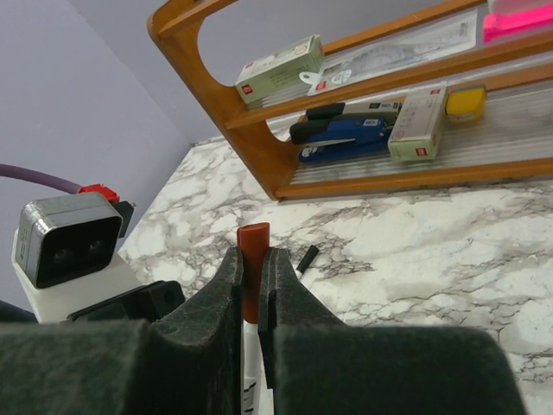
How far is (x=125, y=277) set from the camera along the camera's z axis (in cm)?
21.7

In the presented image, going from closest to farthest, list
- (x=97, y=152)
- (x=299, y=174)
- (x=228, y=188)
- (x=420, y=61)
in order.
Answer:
1. (x=420, y=61)
2. (x=299, y=174)
3. (x=228, y=188)
4. (x=97, y=152)

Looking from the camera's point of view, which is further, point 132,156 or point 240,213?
point 132,156

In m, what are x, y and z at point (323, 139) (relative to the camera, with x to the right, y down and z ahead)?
(0.071, -0.102, 0.563)

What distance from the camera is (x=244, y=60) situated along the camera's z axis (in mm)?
703

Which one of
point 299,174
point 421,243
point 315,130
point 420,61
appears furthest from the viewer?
point 299,174

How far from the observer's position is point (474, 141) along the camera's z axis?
46.1cm

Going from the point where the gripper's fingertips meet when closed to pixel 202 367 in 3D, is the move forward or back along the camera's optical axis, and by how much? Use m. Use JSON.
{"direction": "back", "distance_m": 0.101}

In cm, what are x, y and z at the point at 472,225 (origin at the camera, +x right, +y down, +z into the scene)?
(20.8, 1.9, 39.6)

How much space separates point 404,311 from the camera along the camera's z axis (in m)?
0.369

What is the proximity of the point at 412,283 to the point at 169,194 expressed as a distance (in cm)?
57.5

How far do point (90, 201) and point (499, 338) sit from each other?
32.7cm

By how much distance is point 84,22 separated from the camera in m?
0.777

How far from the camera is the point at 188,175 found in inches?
32.49

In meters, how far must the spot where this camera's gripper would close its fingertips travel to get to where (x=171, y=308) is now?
0.088

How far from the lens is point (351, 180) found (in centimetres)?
50.8

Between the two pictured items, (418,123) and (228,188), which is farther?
(228,188)

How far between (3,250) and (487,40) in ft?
2.476

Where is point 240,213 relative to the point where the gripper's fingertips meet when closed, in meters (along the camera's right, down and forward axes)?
(-0.053, -0.008, 0.478)

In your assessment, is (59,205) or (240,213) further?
(240,213)

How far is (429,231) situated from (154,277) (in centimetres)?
44.3

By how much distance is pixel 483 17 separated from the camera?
0.359m

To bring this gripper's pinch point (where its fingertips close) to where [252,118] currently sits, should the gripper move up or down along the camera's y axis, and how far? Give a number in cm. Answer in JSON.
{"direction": "up", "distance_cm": 13.1}

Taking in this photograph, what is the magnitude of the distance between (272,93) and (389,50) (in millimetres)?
155

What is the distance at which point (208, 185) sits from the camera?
2.460ft

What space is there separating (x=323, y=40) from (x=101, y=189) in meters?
0.504

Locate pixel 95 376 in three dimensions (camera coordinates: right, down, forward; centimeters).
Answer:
(-1.5, 1.4, 3.1)
